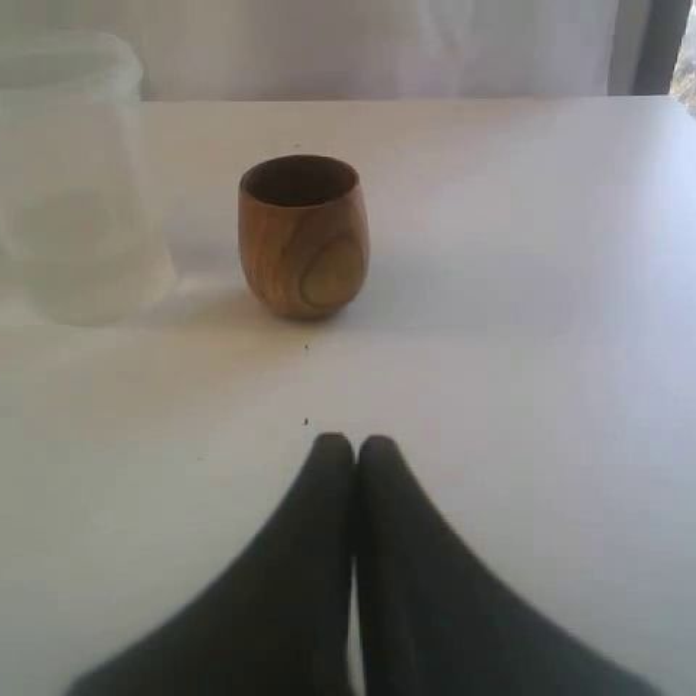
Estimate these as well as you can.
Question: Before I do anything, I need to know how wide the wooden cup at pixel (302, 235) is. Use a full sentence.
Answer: The real-world width of the wooden cup at pixel (302, 235) is close to 8.0 cm.

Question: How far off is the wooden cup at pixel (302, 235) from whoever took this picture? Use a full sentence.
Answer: The wooden cup at pixel (302, 235) sits 41.2 cm from the camera.

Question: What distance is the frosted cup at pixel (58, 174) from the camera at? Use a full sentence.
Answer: Relative to the camera, the frosted cup at pixel (58, 174) sits at a depth of 39.6 cm.

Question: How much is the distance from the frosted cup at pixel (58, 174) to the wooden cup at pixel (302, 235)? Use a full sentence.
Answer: The direct distance between the frosted cup at pixel (58, 174) and the wooden cup at pixel (302, 235) works out to 13.8 cm.

